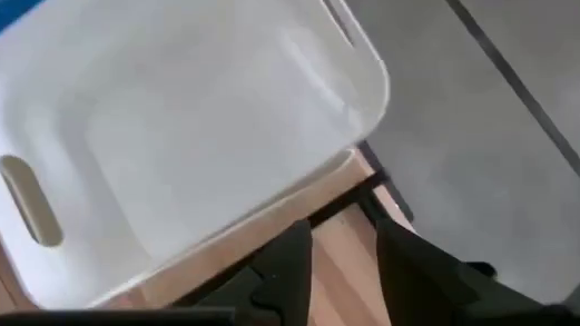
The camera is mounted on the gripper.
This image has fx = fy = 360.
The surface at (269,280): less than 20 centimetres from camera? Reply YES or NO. YES
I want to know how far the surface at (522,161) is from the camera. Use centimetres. It's roughly 148.5 centimetres from the lens.
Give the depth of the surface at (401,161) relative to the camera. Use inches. It's roughly 54.6 inches from the lens.
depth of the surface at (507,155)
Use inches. About 58.4 inches.
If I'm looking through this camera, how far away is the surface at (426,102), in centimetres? 148.4 centimetres.
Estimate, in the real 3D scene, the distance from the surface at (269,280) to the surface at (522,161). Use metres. My estimate is 1.739 metres.
